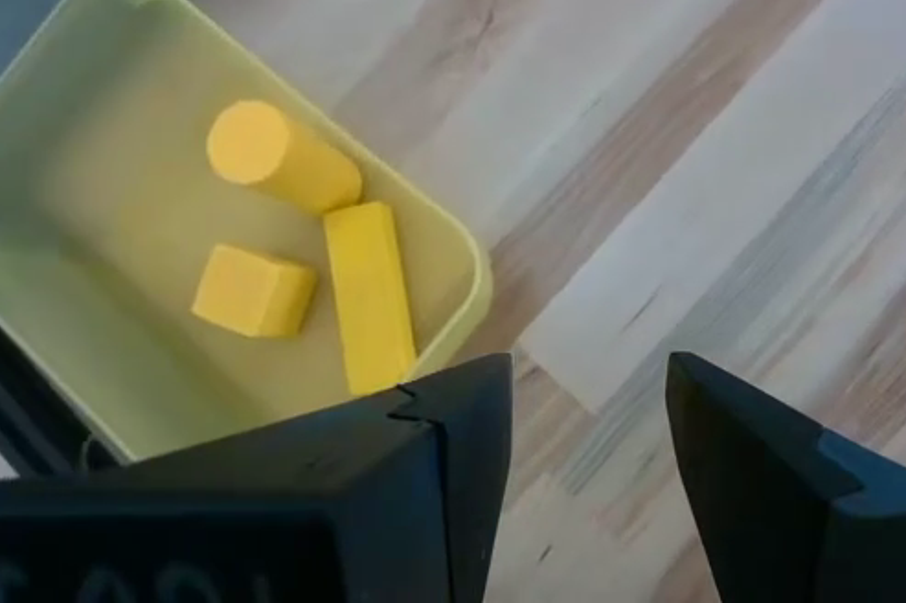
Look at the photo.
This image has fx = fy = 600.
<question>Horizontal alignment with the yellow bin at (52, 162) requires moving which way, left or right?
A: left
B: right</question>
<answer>A: left</answer>
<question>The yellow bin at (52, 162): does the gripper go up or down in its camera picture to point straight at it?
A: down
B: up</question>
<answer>B: up</answer>
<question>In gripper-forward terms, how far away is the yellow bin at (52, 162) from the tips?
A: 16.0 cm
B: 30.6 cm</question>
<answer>A: 16.0 cm</answer>
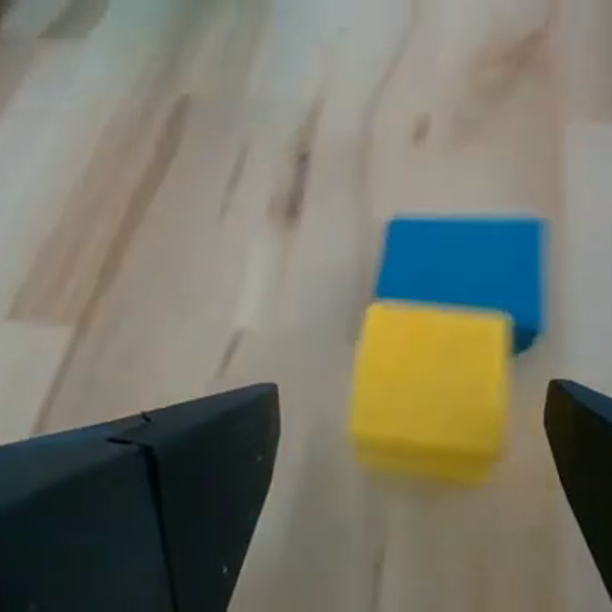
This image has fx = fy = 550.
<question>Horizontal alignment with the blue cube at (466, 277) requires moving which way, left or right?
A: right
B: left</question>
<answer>A: right</answer>
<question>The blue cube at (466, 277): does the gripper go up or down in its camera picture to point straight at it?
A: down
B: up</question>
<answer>B: up</answer>
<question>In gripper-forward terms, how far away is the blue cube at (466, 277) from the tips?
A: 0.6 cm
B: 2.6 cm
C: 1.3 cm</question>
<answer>B: 2.6 cm</answer>
